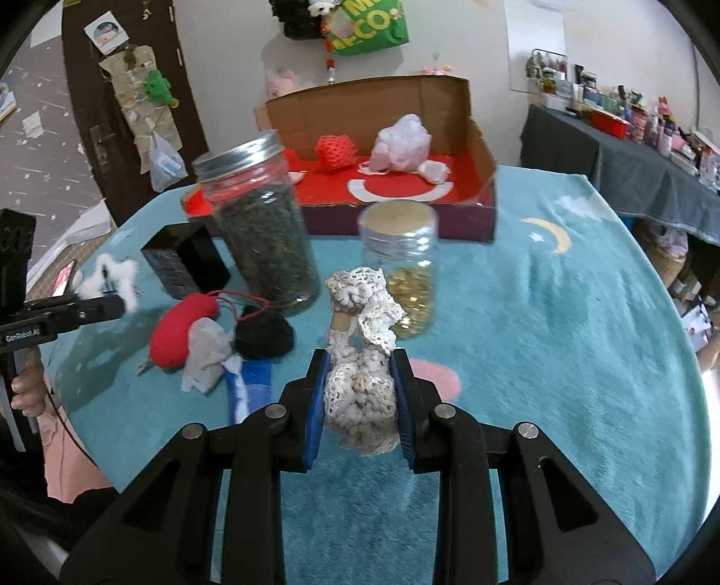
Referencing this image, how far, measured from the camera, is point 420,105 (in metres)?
0.365

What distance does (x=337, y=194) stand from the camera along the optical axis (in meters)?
0.340

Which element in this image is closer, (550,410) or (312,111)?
(550,410)

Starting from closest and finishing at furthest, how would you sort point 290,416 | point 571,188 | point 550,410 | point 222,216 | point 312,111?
point 290,416, point 550,410, point 222,216, point 571,188, point 312,111

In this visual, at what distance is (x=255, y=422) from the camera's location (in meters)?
0.071

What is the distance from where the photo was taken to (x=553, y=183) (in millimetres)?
319

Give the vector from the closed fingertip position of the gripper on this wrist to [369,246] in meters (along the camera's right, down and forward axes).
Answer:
(0.005, -0.057, 0.011)

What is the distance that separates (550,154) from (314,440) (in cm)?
110.5

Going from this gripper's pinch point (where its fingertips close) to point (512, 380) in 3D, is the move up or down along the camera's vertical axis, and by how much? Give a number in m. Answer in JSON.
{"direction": "down", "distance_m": 0.018}

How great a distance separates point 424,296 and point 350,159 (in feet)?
1.042

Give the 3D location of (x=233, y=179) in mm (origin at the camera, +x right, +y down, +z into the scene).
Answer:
(-68, -59, 133)

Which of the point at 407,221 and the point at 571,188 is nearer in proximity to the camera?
the point at 407,221

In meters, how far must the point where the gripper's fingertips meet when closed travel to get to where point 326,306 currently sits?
0.086

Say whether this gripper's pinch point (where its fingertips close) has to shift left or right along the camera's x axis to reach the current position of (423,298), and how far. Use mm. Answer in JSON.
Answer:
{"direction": "right", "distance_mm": 38}

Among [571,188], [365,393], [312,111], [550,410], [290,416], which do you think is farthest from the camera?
[312,111]

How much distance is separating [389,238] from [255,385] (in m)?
0.113

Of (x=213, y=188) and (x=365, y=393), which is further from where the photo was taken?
(x=213, y=188)

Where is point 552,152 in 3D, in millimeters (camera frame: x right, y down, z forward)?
(689, -476, 715)

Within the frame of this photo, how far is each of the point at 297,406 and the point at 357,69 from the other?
1390 mm

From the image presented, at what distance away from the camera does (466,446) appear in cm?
6.1

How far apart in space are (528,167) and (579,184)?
0.883 metres

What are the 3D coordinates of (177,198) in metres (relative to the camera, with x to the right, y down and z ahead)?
(-0.417, -0.206, 0.524)

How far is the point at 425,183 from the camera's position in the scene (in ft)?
1.107

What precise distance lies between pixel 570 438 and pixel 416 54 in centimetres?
136.0

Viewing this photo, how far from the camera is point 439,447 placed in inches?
2.63

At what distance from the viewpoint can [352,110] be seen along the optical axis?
0.397 metres

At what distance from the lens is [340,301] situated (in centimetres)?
12.4
